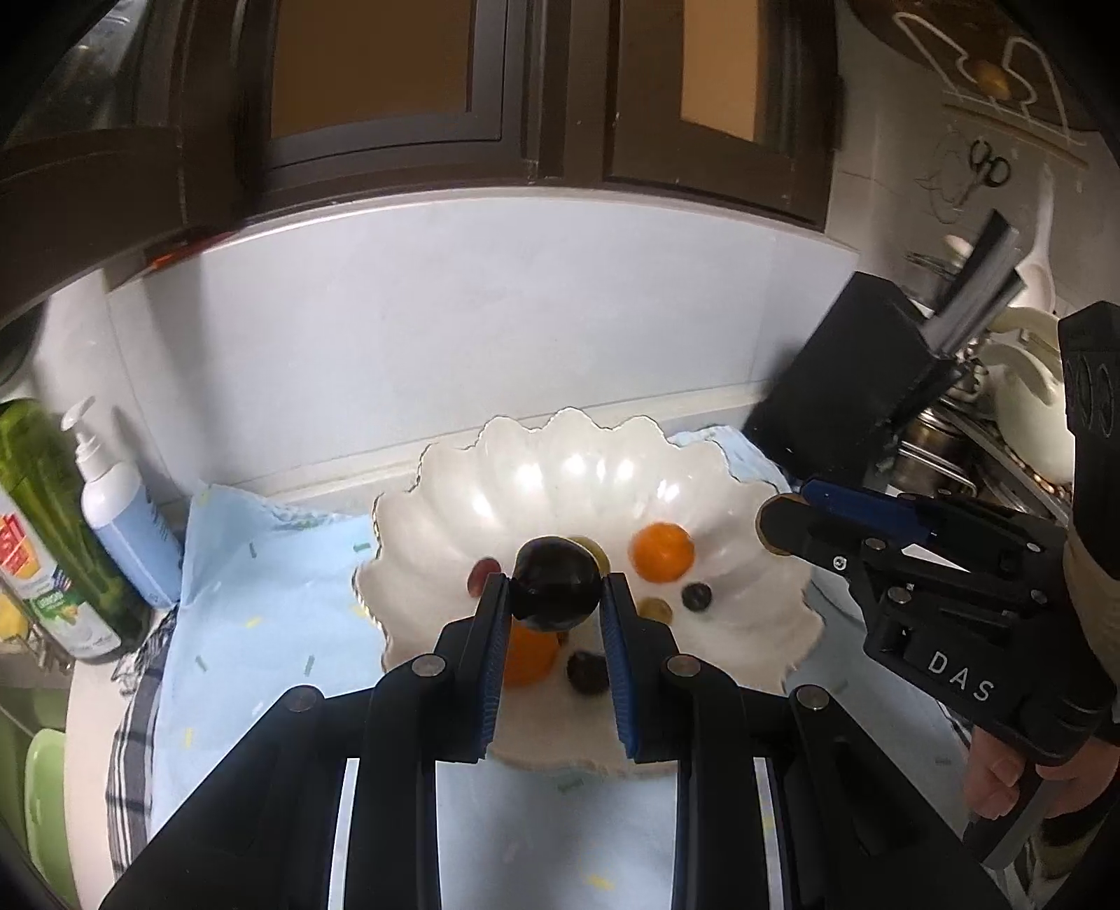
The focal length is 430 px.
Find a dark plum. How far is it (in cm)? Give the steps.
Pixel: (556, 585)
Opposite edges: (543, 631), (569, 540)
Apparent span = sqrt((569 - 543)^2 + (631 - 540)^2) = 95 px
Physical span: about 2.7 cm
Depth = focal length * physical span / apparent span = 430 * 2.7 / 95 = 12.2 cm
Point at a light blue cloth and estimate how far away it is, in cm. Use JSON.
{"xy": [265, 561], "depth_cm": 28.1}
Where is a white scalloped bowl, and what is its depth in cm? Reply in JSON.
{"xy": [560, 463], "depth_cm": 34.8}
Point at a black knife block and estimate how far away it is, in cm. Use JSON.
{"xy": [861, 379], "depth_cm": 29.1}
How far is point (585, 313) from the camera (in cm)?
32.5
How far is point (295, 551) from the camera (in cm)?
29.0
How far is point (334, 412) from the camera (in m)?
0.29
